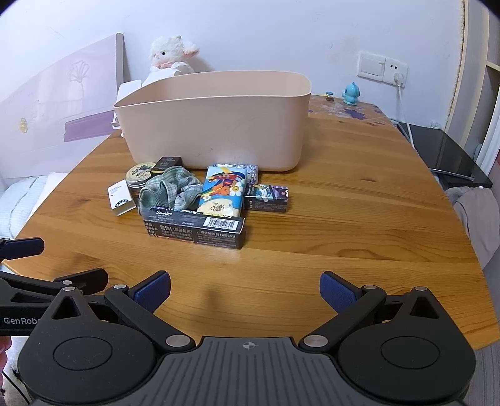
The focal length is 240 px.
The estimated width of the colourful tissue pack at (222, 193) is 4.9 cm.
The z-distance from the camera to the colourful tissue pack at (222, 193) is 25.6 cm.
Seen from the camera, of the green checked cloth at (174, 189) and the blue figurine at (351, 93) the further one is the blue figurine.
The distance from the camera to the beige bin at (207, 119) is 26.7 cm.
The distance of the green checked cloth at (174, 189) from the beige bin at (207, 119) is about 9.6 cm.
